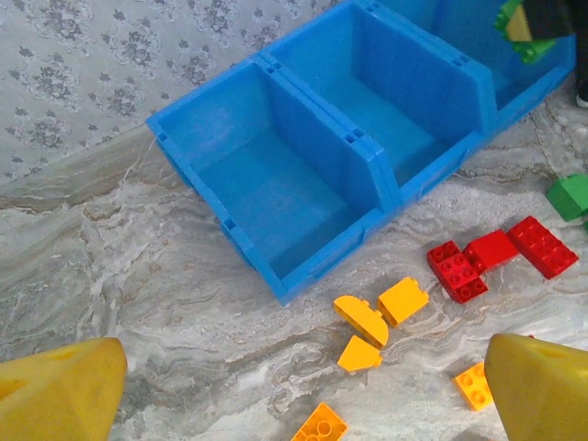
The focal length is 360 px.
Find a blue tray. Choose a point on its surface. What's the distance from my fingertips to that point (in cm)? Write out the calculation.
Where the fingertips would meet: pixel (303, 356), depth: about 9.3 cm
Blue tray: pixel (313, 141), depth: about 41.5 cm
Forward = object depth - fingertip depth = 41.5 - 9.3 = 32.2 cm
Right of the fingertips: about 1.6 cm
Down from the fingertips: about -12.6 cm
Total distance = sqrt(forward^2 + right^2 + down^2) = sqrt(32.2^2 + 1.6^2 + (-12.6)^2) = 34.6 cm
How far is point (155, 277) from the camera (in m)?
0.43
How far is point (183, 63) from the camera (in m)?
0.52
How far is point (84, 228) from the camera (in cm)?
47.4
